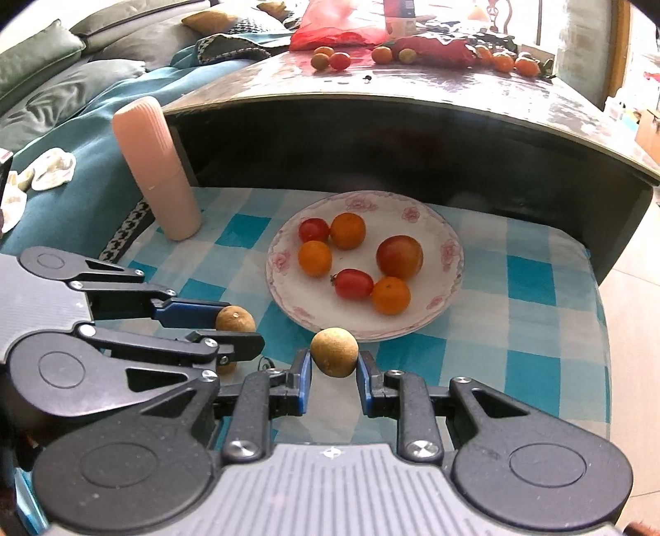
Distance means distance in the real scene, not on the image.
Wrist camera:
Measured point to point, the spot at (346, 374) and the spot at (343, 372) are 0.1 inches apart.
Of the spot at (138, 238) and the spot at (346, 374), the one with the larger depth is the spot at (138, 238).
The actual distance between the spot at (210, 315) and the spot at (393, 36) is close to 25.0 inches.
